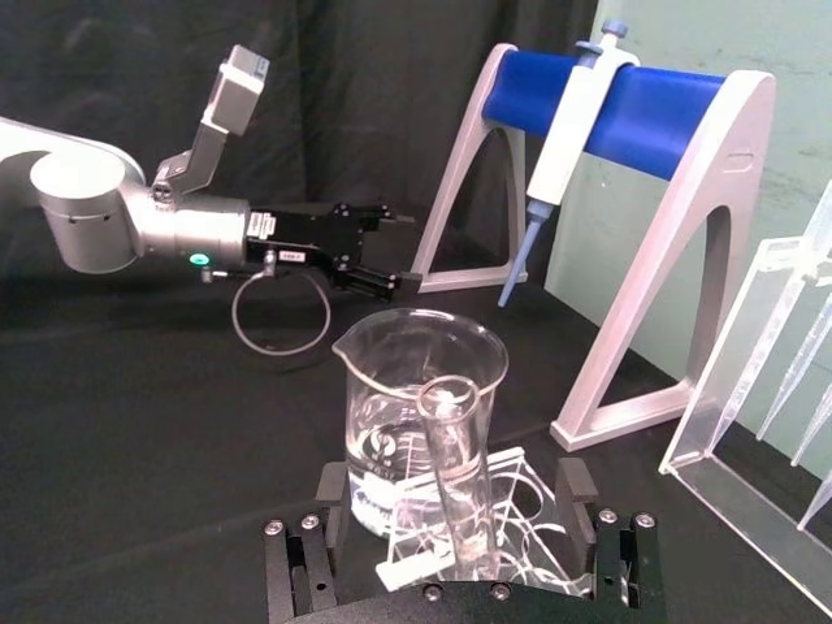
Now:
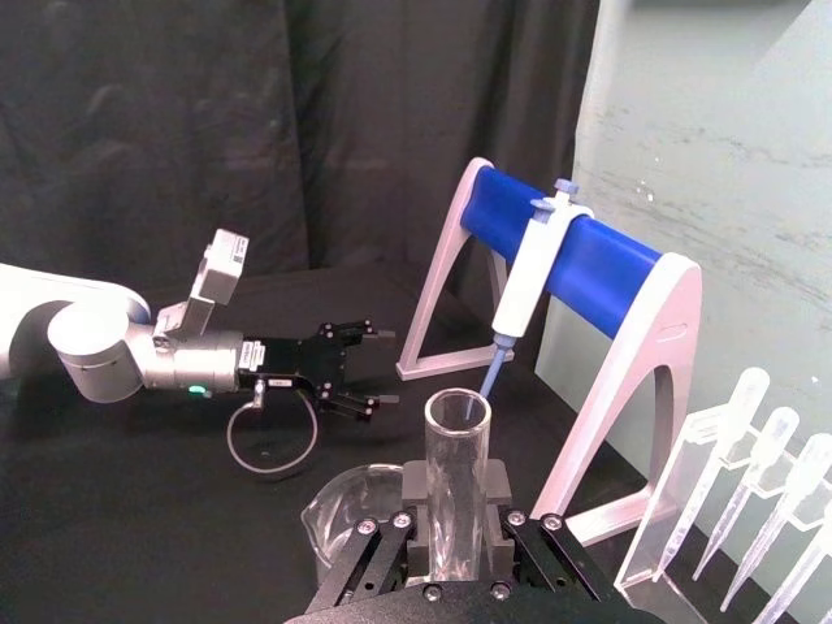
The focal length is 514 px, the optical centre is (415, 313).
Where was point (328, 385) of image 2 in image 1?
[346, 257]
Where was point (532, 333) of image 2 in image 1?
[532, 285]
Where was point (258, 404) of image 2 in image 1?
[269, 274]
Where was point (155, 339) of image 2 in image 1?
[155, 191]
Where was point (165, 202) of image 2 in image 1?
[156, 115]
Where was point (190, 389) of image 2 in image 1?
[191, 258]
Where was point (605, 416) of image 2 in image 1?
[663, 259]
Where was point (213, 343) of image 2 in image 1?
[219, 206]
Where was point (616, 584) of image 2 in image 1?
[663, 467]
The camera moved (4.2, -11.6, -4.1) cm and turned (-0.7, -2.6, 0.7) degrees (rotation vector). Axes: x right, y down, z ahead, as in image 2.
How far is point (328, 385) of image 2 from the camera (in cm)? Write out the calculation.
Same point in image 1: (346, 257)
Lens distortion: small
With the camera's turn undone = (346, 257) rotated by (0.7, 2.6, -0.7) degrees = (369, 252)
Parallax in y = 252 − 385 = -133 px
Pixels from centre = 252 − 313 = -61 px
Depth = (focal length × move down − pixels from centre × move ahead) ÷ parallax = (514 × (-11.6) − (-61) × (-4.1)) ÷ (-133) = (-5962.4 − 250.1) ÷ (-133) = -6212.5 ÷ (-133) = 46.7 cm
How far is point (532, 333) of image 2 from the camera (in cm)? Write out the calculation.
Same point in image 1: (532, 285)
Lens distortion: small
With the camera's turn undone = (532, 285) rotated by (0.7, 2.6, -0.7) degrees = (557, 277)
Parallax in y = 277 − 333 = -56 px
Pixels from centre = 277 − 313 = -36 px
Depth = (focal length × move down − pixels from centre × move ahead) ÷ parallax = (514 × (-11.6) − (-36) × (-4.1)) ÷ (-56) = (-5962.4 − 147.6) ÷ (-56) = -6110 ÷ (-56) = 109.1 cm
